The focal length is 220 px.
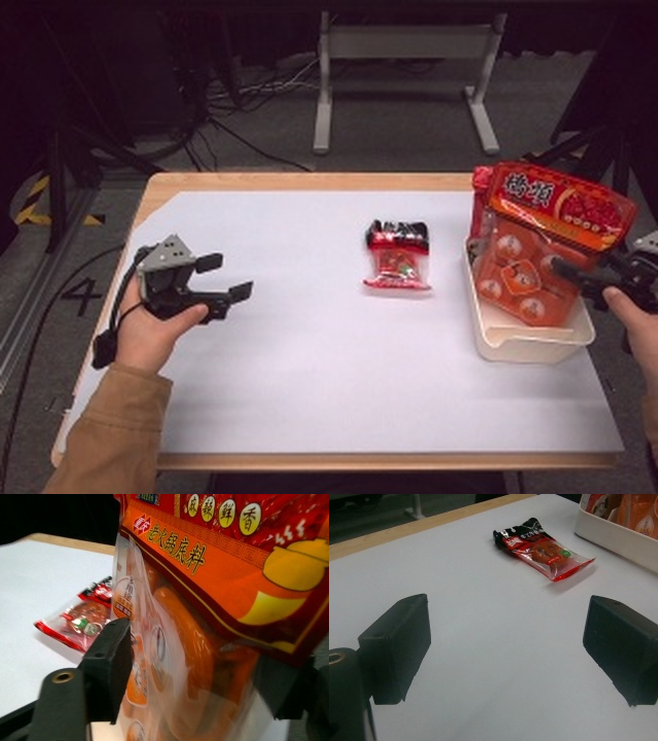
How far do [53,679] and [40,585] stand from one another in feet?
1.472

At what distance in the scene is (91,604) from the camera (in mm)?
351

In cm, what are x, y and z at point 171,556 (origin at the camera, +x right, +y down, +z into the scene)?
(0.3, -2.9, 10.5)

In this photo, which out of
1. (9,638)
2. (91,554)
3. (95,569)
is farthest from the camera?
(91,554)

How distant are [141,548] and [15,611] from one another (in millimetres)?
361

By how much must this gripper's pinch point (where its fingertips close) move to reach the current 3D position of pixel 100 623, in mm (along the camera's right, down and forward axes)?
(-103, 2, 212)

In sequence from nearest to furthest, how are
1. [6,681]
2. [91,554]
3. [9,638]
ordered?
[6,681] → [9,638] → [91,554]

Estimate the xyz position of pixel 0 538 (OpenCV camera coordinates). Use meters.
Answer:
(-0.930, -0.447, 1.274)

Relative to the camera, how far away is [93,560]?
0.509 m

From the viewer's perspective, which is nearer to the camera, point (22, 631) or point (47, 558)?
point (22, 631)

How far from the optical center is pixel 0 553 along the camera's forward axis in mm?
590

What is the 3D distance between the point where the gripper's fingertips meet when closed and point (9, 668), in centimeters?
29.2

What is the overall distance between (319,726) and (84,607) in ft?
1.092

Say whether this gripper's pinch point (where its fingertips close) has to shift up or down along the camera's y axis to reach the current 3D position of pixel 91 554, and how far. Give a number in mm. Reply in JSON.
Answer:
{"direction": "up", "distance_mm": 157}

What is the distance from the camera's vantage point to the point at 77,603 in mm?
391

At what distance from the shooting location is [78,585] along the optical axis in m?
0.436

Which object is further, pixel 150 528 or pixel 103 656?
pixel 150 528

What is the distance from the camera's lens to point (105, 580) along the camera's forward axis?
1.322 feet

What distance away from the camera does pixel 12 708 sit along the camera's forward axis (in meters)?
0.254

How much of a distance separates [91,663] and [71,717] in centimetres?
2.1

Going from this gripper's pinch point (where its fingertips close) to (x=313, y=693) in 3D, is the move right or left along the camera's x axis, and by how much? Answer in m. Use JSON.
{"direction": "right", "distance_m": 0.034}

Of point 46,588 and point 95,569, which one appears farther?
point 95,569

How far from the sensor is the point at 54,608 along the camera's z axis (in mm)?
388

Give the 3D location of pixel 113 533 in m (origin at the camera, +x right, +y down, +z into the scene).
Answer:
(-0.385, -0.636, 1.699)

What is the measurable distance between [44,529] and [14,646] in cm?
143.5

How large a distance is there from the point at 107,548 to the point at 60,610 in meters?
0.248

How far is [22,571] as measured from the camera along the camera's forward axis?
0.501 meters
